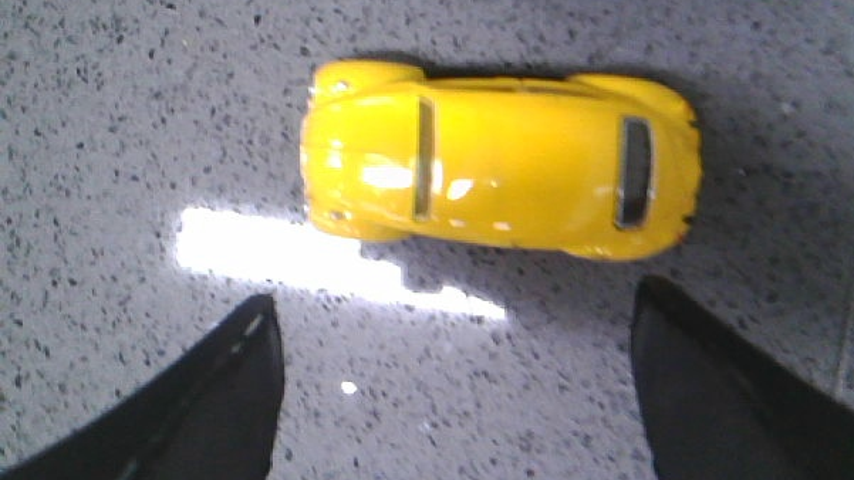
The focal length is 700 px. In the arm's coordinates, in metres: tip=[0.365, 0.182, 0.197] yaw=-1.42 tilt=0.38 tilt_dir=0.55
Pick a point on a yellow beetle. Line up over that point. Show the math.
Yellow beetle: at (583, 164)
Where the gripper would land: (510, 256)
Error right in the picture: about 0.020 m
Error up in the picture: about 0.027 m
Picture right, in the arm's axes = (cos(yaw), sin(yaw)) = (cos(-1.42), sin(-1.42)) = (0.150, -0.989)
Picture up, in the arm's axes = (-sin(yaw), cos(yaw)) = (0.989, 0.150)
Move = error right * picture right + error up * picture up = 0.020 * (0.150, -0.989) + 0.027 * (0.989, 0.150) = (0.030, -0.016) m
Target = tip + move = (0.365, 0.182) + (0.030, -0.016) = (0.395, 0.166) m
Length of the move = sqrt(0.030^2 + (-0.016)^2) = 0.034 m
Lined up already (within 0.02 m)? 0.034 >= 0.02, so no
